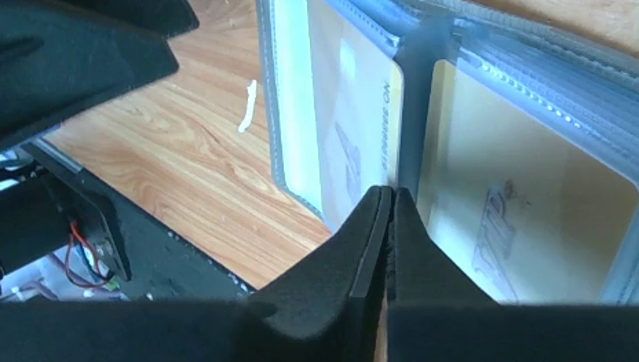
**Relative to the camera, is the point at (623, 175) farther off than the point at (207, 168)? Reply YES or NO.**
NO.

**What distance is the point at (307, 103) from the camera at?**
180 millimetres or so.

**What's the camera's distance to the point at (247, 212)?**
It's 286 millimetres away.

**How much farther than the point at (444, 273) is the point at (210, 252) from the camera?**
260 millimetres behind.

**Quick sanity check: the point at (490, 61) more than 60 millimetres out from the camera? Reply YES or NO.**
YES.

